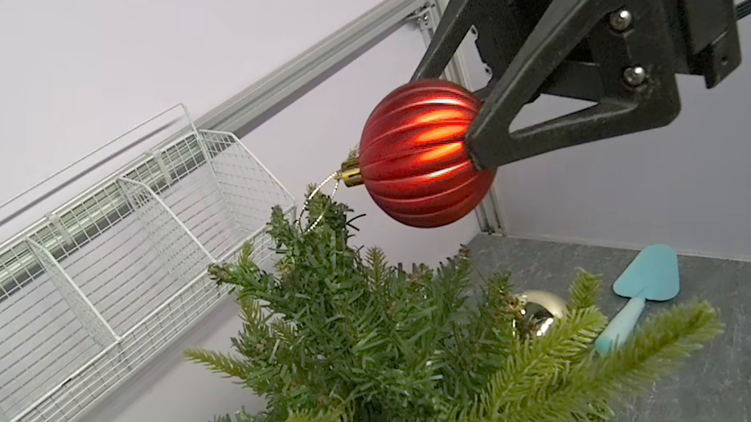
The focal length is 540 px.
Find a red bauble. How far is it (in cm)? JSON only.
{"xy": [423, 178], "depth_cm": 19.5}
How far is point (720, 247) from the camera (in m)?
0.708
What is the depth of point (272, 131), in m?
0.727
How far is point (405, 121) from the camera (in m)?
0.197
